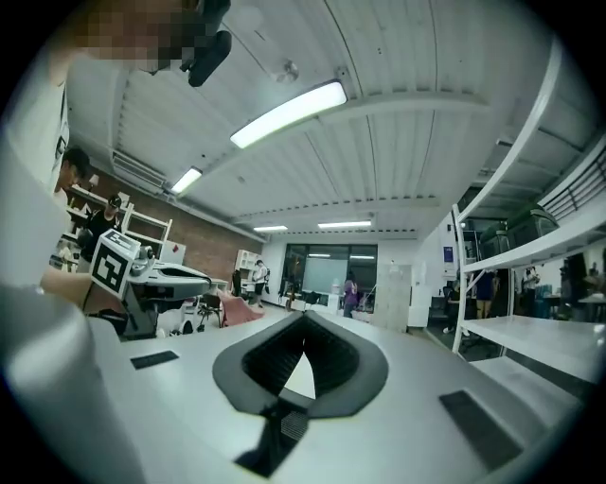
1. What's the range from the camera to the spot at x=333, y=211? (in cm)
Around 306.5 centimeters.
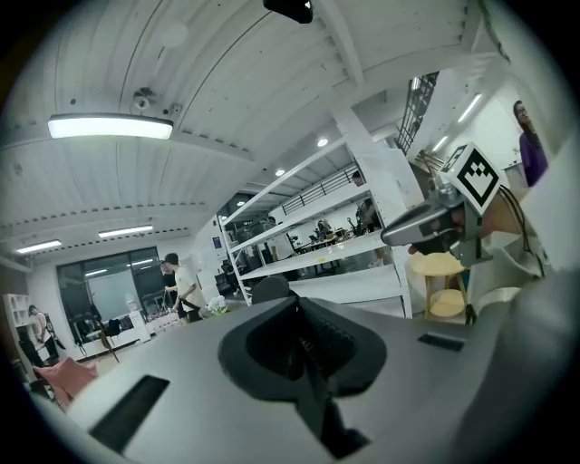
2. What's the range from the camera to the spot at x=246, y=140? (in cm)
Around 184.6 centimeters.
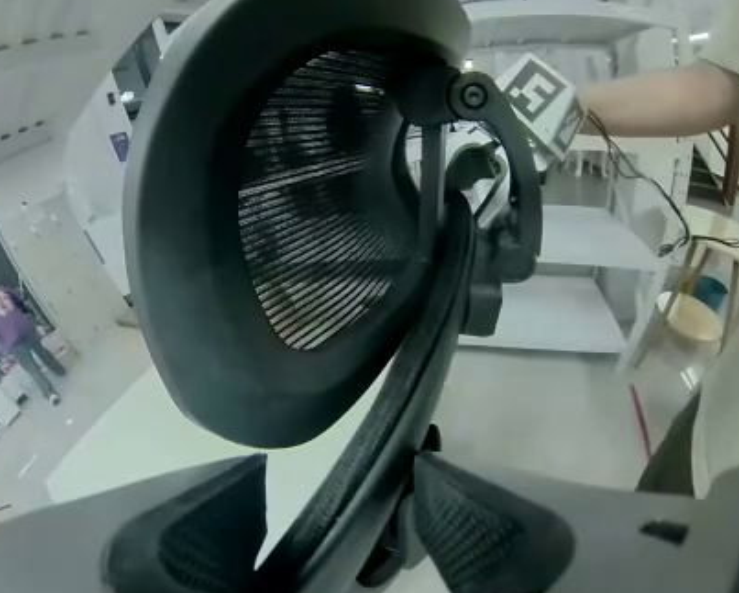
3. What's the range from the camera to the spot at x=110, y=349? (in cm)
Around 234.8 centimeters.
